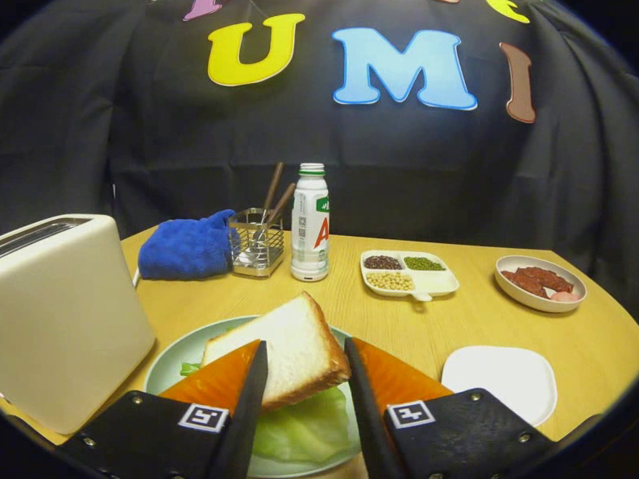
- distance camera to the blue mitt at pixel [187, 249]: 39.2 cm
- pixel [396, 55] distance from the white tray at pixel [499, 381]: 76.9 cm
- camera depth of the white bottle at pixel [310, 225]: 39.3 cm
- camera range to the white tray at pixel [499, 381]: 18.5 cm
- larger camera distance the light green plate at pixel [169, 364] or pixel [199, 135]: Pixel [199, 135]
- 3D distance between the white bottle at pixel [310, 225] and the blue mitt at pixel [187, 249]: 20.6 cm
